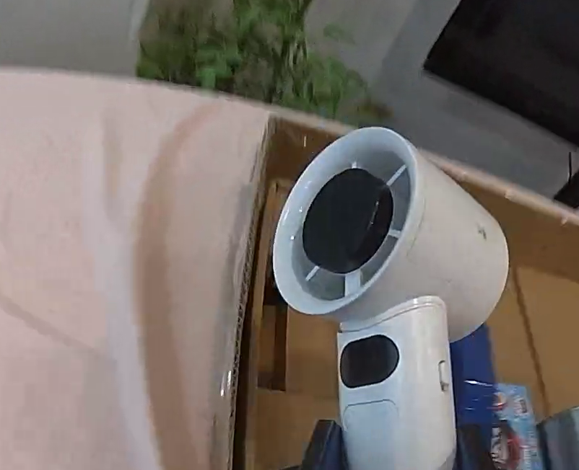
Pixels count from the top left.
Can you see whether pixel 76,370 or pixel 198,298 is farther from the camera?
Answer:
pixel 198,298
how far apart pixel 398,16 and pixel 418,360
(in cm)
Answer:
95.0 centimetres
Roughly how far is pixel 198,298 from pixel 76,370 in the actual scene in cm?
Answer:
9.6 centimetres
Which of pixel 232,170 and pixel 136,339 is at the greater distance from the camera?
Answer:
pixel 232,170
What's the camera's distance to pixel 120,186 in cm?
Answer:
34.1 centimetres
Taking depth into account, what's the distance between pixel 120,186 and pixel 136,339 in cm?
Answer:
13.5 centimetres
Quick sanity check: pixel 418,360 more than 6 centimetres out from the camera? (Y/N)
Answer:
Y
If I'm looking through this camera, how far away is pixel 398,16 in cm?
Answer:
87.5 centimetres
